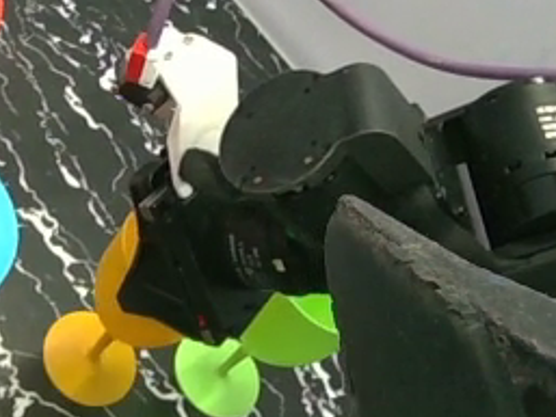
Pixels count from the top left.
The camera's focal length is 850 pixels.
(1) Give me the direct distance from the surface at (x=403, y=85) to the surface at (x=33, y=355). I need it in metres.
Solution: 0.514
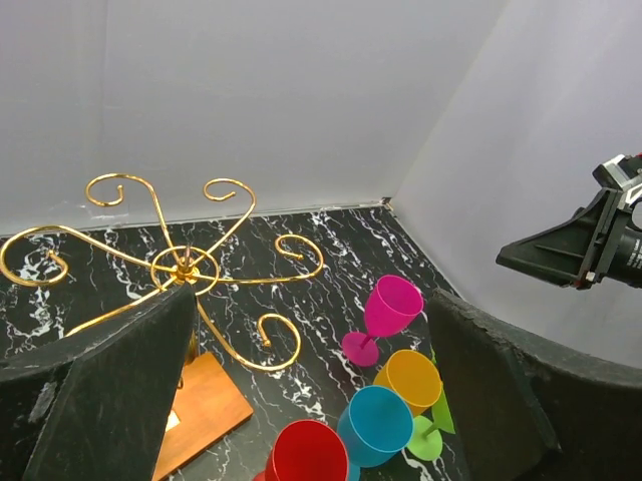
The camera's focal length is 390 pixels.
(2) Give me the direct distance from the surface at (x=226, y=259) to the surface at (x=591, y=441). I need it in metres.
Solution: 0.770
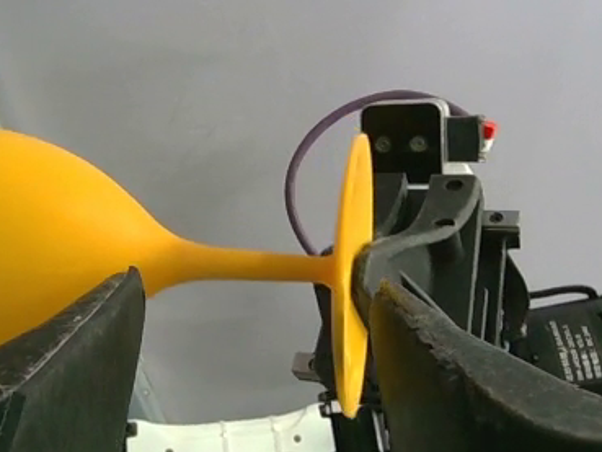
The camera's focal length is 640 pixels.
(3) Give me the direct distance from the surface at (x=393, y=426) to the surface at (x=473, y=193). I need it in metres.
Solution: 0.177
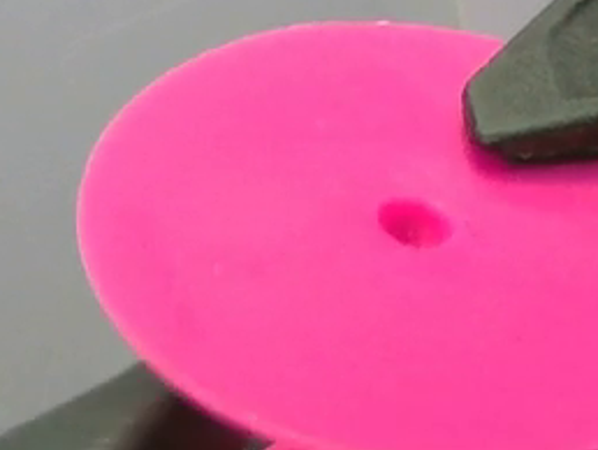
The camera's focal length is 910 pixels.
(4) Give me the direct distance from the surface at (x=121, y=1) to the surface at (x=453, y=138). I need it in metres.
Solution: 0.543
